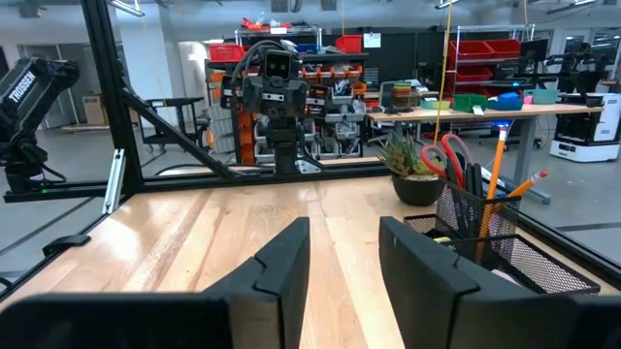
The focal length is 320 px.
The depth of the spot at 352,145 exceeds that of the spot at 263,284 by 2.3 metres.
Looking at the spot at 82,287 and the spot at 511,16, what sits nearer the lens is the spot at 82,287.
The z-distance from the camera to the spot at 235,15 is 4.3 metres.
As the crow flies, the spot at 235,15 to the spot at 352,145 is 3.1 metres.
The estimated depth of the spot at 87,110 from the camera is 4.1 metres.
Seen from the camera, the spot at 426,102 lies at a depth of 2.7 metres.
